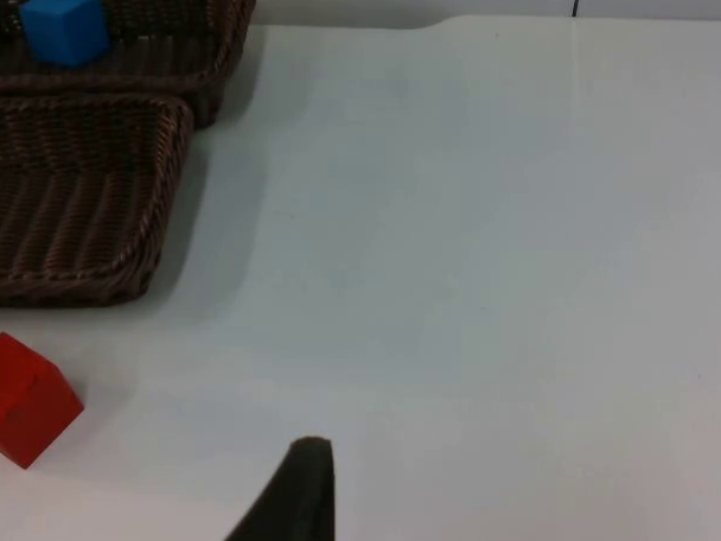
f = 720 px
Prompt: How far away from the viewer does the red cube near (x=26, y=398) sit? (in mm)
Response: The red cube near (x=26, y=398) has a depth from the camera of 412 millimetres.

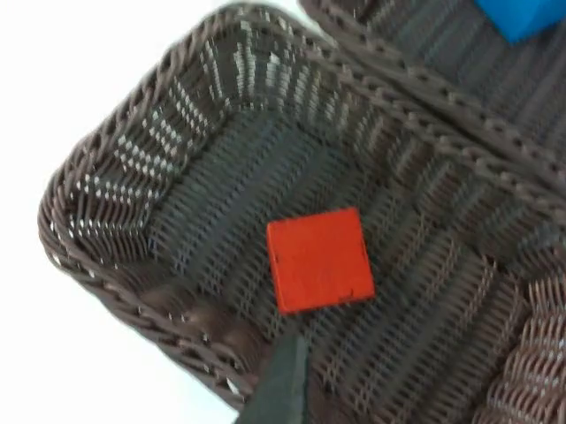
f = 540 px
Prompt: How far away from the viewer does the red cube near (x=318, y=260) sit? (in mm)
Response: The red cube near (x=318, y=260) has a depth from the camera of 282 millimetres.

